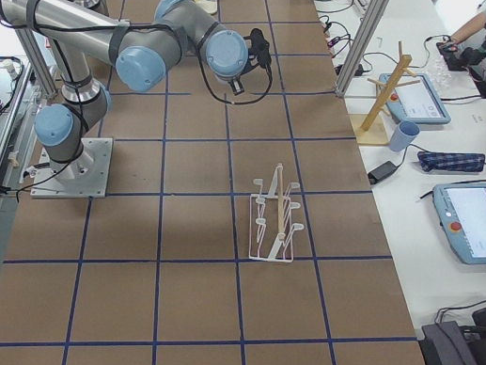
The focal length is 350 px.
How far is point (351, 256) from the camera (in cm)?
106.3
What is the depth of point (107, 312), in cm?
98.8
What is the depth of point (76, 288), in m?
1.025
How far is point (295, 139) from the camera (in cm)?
129.8
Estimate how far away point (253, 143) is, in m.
1.287
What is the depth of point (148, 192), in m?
1.186
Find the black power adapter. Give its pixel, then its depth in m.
(389, 167), 1.303 m
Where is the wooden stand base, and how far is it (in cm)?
(371, 127), 139.7 cm
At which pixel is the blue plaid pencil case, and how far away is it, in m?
(429, 160), 1.305 m
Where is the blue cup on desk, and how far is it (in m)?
(406, 131), 1.310 m
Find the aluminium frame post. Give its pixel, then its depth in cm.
(374, 12), 110.8 cm
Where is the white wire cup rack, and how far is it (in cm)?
(270, 236), 108.5 cm
